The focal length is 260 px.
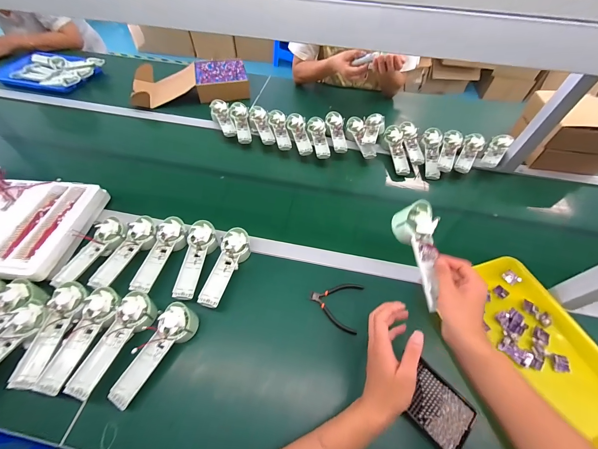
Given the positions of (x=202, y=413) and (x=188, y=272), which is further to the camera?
(x=188, y=272)

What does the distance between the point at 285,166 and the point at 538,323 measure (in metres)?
0.74

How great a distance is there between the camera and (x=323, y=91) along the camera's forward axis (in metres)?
1.11

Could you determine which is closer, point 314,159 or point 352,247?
point 314,159

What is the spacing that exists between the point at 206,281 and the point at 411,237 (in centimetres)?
40.5

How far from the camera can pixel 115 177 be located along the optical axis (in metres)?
0.67

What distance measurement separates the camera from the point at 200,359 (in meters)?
0.49

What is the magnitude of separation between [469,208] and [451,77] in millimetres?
1761

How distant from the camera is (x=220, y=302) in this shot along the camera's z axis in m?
0.53

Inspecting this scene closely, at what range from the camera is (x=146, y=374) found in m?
0.45

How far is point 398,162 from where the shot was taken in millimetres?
797

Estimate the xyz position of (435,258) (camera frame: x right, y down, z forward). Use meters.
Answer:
(0.231, 0.058, 0.439)

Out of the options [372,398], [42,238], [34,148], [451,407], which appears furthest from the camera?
[34,148]

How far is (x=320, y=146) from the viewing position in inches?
32.09

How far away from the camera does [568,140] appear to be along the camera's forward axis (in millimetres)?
728

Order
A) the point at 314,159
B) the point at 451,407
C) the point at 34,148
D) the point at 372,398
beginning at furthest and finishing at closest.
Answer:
the point at 34,148 → the point at 314,159 → the point at 451,407 → the point at 372,398

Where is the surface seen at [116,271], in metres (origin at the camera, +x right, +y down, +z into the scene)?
(-0.387, 0.100, 0.553)

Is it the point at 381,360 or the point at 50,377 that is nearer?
the point at 381,360

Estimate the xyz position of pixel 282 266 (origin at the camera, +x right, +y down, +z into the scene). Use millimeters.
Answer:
(-36, 94, 578)

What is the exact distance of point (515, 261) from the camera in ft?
1.95

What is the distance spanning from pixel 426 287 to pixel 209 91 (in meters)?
0.95

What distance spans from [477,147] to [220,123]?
0.83 meters

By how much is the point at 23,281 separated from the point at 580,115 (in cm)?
138.4
